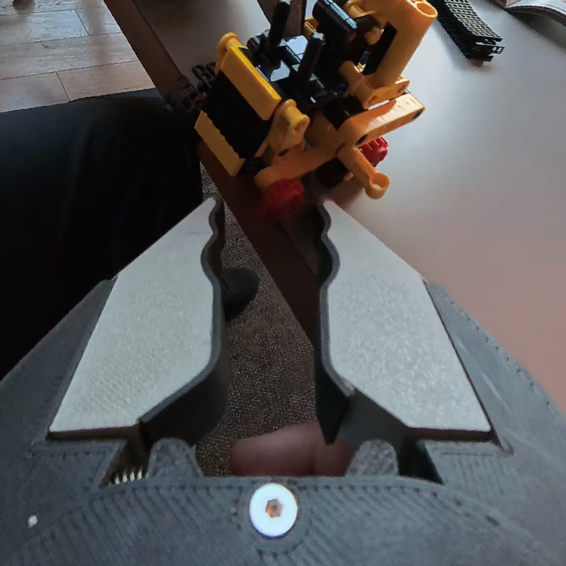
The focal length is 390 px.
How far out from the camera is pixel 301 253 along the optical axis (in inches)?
5.63

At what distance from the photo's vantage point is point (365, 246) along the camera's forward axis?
0.351 feet

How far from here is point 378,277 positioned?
0.319ft

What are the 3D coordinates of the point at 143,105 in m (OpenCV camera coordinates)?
(-0.141, -0.181, 0.375)

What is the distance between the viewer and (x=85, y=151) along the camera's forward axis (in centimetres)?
33.4

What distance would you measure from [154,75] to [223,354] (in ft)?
0.605

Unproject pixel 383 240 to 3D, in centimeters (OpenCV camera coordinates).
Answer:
(3.9, -1.8, 15.6)

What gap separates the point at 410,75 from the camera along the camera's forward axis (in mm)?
214

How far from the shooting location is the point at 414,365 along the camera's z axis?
0.251ft

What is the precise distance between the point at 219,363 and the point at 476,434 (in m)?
0.045

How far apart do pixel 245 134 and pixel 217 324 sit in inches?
2.75

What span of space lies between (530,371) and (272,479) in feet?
0.405

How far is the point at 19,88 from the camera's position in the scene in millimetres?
1058

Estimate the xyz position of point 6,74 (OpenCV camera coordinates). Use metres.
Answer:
(-0.818, -0.619, 1.074)

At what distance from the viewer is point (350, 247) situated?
0.107 metres

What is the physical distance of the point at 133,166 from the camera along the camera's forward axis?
362 millimetres
